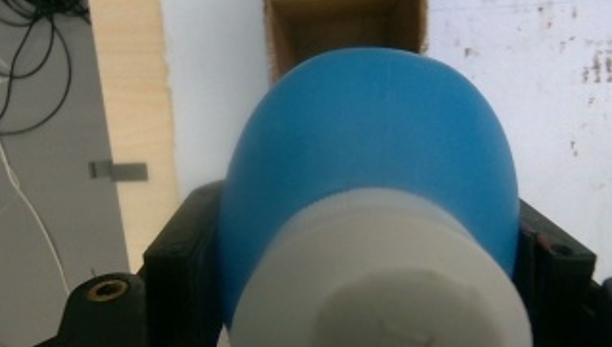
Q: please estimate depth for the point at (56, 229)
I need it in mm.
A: 1296 millimetres.
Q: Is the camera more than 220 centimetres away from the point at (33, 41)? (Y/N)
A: N.
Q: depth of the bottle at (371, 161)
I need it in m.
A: 0.075 metres.
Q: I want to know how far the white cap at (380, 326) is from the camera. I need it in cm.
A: 5.4 centimetres.
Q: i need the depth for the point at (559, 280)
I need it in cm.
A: 7.6 centimetres.
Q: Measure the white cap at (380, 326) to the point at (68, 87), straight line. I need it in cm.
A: 136.1 centimetres.
